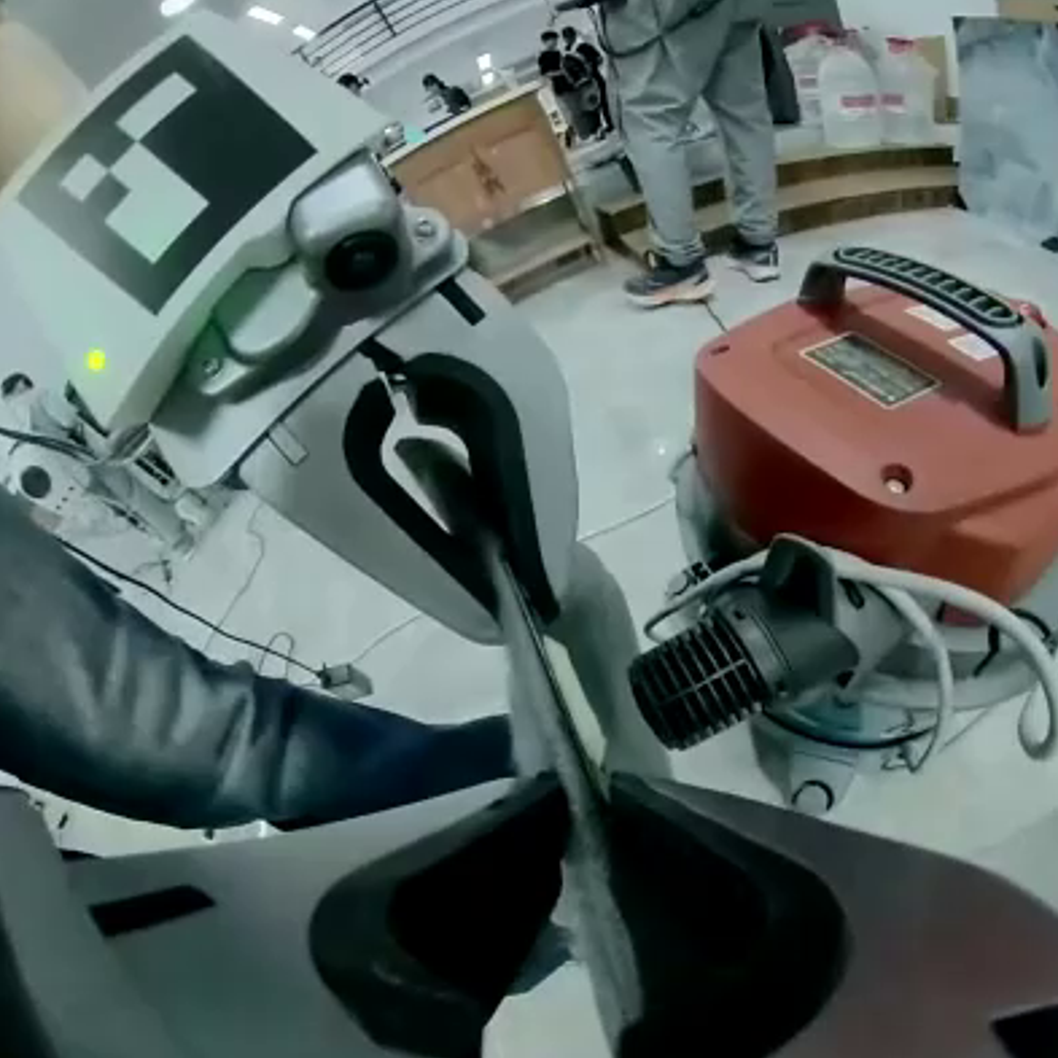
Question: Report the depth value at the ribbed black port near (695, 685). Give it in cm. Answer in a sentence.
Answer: The image puts the ribbed black port near (695, 685) at a depth of 16.0 cm.

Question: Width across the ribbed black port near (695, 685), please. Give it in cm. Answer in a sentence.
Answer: A grasp on the ribbed black port near (695, 685) requires a jaw opening of about 5.0 cm.

